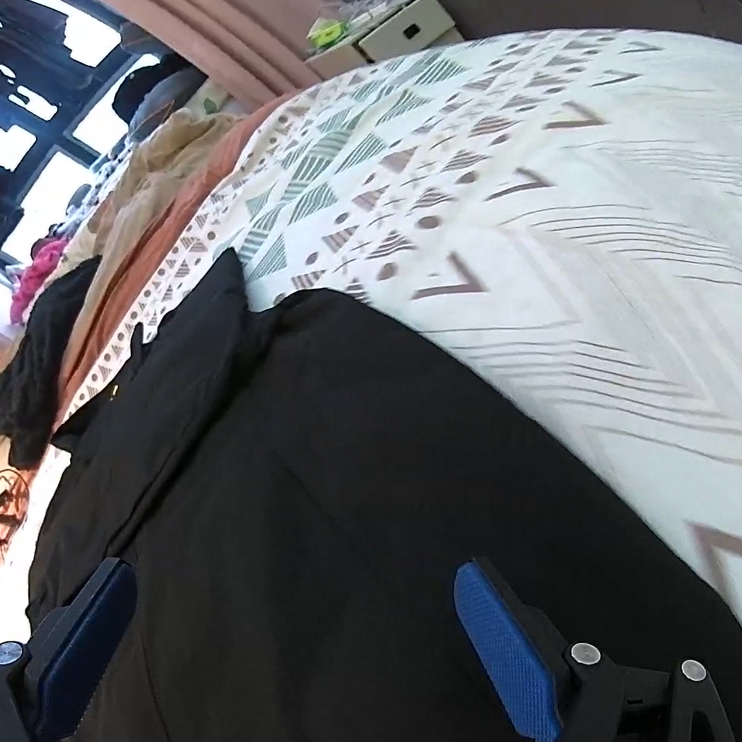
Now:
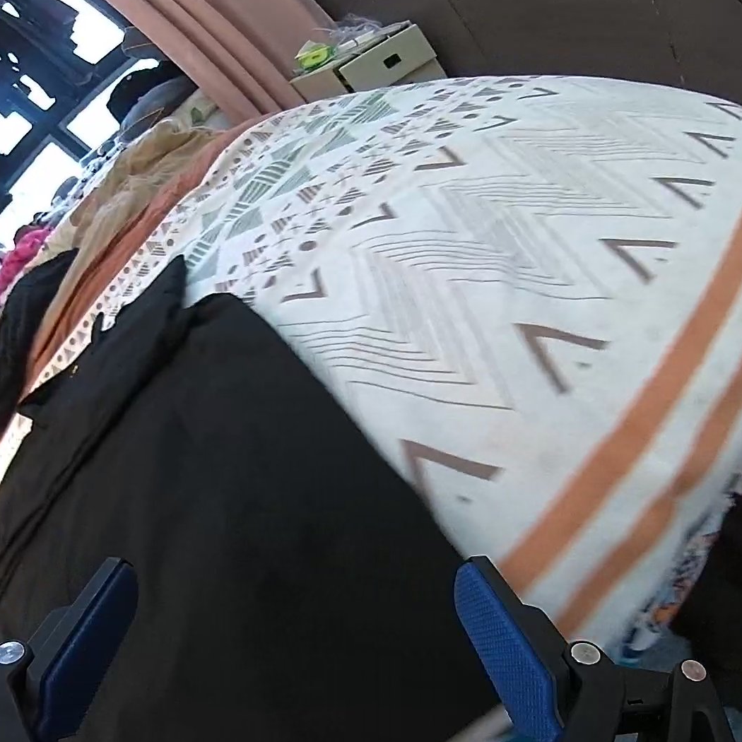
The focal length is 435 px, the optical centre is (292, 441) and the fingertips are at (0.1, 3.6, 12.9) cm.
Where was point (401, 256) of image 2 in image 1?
[589, 238]
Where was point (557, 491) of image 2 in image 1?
out of view
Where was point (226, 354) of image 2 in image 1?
[344, 374]
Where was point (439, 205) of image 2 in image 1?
[607, 173]
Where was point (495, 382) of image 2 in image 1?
out of view
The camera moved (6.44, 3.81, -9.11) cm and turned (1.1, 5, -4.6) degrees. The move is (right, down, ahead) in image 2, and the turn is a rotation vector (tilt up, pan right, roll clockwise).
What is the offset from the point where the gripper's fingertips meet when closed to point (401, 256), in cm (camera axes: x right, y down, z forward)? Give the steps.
Match in image 1: (589, 238)
Lens distortion: too large to triangulate
Estimated depth ≈ 26.2 cm
Right of the camera ≈ 7.1 cm
Down from the camera ≈ -12.2 cm
From the fingertips = (right, down, depth) - fingertips = (7.1, -12.2, 26.2) - (0.1, 3.6, 12.9) = (7.0, -15.8, 13.3) cm
Would the fingertips close on that exact spot? no
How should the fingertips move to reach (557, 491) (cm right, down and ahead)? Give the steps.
Match in image 1: out of view, so can't triangulate
Estimated depth ≈ 14.3 cm
Right of the camera ≈ 10.1 cm
Down from the camera ≈ 1.9 cm
From the fingertips = (right, down, depth) - fingertips = (10.1, 1.9, 14.3) - (0.1, 3.6, 12.9) = (10.0, -1.7, 1.4) cm
Would the fingertips close on that exact spot? no
